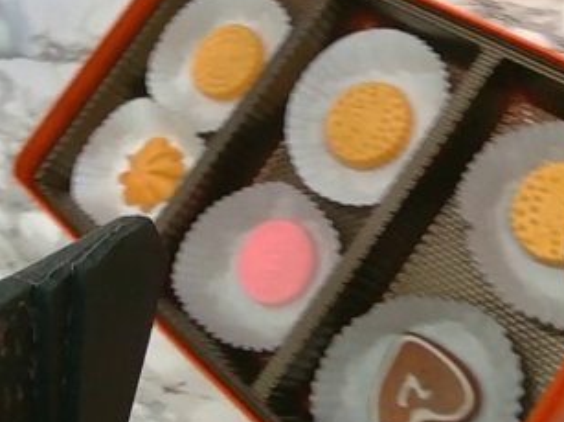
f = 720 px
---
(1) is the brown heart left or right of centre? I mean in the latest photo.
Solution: Right.
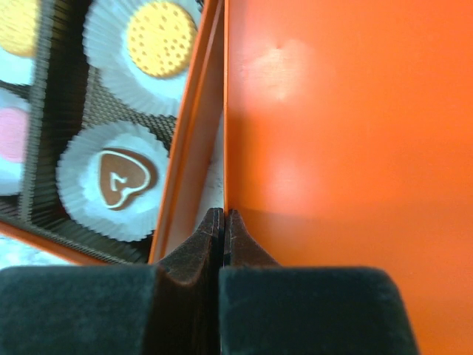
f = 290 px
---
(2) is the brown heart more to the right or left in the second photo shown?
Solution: Left.
